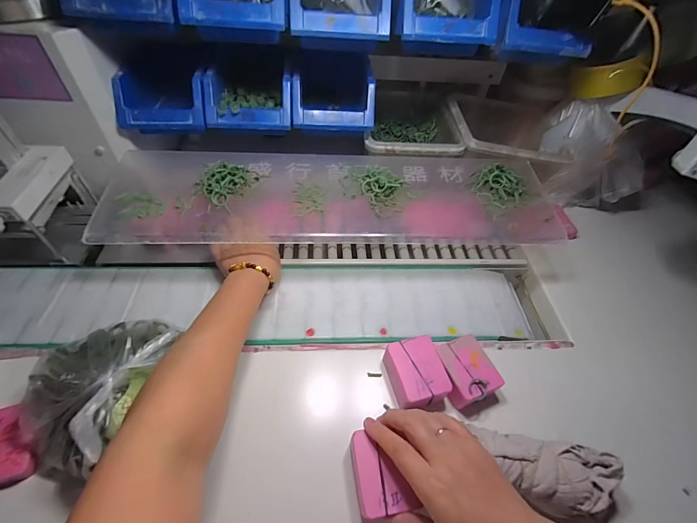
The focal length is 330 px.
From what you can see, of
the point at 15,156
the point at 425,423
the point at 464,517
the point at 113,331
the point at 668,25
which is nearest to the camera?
the point at 464,517

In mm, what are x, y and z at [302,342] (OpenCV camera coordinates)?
(-59, 104, 427)

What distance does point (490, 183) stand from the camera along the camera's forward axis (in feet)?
1.564

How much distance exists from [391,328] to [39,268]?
19.62 inches

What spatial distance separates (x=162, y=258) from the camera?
0.529m

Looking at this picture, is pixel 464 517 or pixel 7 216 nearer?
pixel 464 517

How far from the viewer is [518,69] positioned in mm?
617

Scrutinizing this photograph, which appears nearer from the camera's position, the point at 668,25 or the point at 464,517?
the point at 464,517

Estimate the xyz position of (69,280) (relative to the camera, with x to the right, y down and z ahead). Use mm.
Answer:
(-381, 26, 454)

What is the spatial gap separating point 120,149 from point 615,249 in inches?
34.79

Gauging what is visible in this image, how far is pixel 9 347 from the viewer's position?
0.397 metres

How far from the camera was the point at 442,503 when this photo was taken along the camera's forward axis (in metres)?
0.262

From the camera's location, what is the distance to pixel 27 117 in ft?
1.487

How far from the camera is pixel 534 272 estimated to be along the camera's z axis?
1.766 ft

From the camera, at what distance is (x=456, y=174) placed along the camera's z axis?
0.511 meters

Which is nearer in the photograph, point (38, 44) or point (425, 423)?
point (425, 423)

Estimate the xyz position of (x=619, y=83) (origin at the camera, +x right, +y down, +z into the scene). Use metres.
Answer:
(0.412, -0.272, 0.505)

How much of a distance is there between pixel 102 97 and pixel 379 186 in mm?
404

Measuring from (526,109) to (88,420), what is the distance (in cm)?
80.7

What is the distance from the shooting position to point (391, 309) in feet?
1.523

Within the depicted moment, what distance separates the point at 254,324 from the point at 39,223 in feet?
1.028

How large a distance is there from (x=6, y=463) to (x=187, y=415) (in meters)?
0.245

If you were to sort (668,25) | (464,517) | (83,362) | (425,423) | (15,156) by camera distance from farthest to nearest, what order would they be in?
1. (668,25)
2. (15,156)
3. (83,362)
4. (425,423)
5. (464,517)
